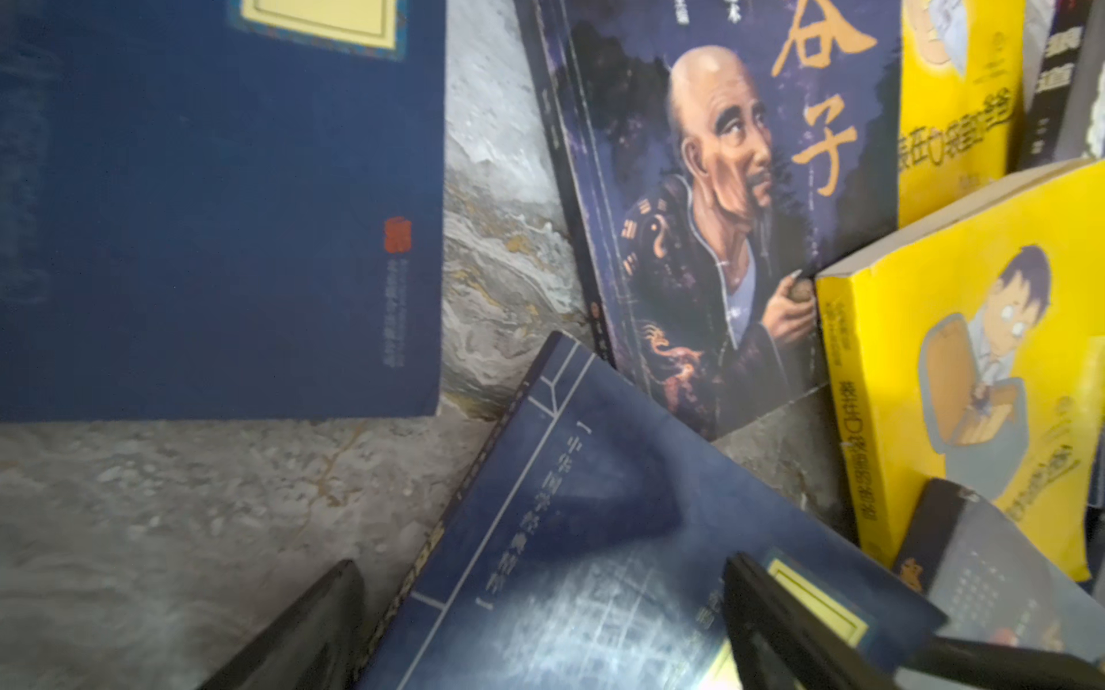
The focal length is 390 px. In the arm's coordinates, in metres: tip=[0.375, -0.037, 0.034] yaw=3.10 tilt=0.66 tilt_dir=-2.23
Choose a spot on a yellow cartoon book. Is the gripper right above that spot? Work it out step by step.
Yellow cartoon book: at (964, 310)
Going straight down, the gripper lands at: (531, 557)
Error right in the picture ≈ 0.175 m
Error up in the picture ≈ 0.069 m
Picture right, in the arm's axes = (cos(yaw), sin(yaw)) = (cos(3.10), sin(3.10)) = (-0.999, 0.042)
Picture up, in the arm's axes = (-sin(yaw), cos(yaw)) = (-0.042, -0.999)
Move = error right × picture right + error up × picture up = 0.175 × (-0.999, 0.042) + 0.069 × (-0.042, -0.999) = (-0.178, -0.062) m
Target = tip + move = (0.375, -0.037) + (-0.178, -0.062) = (0.197, -0.099) m
Distance to move = √((-0.178)² + (-0.062)²) = 0.188 m
Lined up (within 0.02 m)? 0.188 ≥ 0.02, so no
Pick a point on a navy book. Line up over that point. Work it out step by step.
Navy book: at (224, 137)
Going straight down, the gripper lands at: (531, 557)
Error right in the picture ≈ -0.068 m
Error up in the picture ≈ 0.091 m
Picture right, in the arm's axes = (cos(yaw), sin(yaw)) = (cos(3.10), sin(3.10)) = (-0.999, 0.042)
Picture up, in the arm's axes = (-sin(yaw), cos(yaw)) = (-0.042, -0.999)
Move = error right × picture right + error up × picture up = -0.068 × (-0.999, 0.042) + 0.091 × (-0.042, -0.999) = (0.064, -0.094) m
Target = tip + move = (0.375, -0.037) + (0.064, -0.094) = (0.439, -0.131) m
Distance to move = √(0.064² + (-0.094)²) = 0.114 m
Lined up before the move (within 0.02 m)? 0.114 ≥ 0.02, so no
